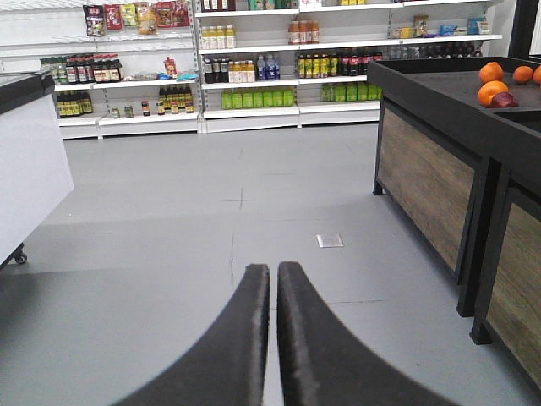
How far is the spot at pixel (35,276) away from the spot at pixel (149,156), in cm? 166 cm
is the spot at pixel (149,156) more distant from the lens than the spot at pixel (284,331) Yes
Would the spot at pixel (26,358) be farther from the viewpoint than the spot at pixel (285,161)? No
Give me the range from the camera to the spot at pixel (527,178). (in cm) 105 cm
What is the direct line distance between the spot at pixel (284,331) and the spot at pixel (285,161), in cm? 301 cm
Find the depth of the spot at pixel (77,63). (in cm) 381 cm
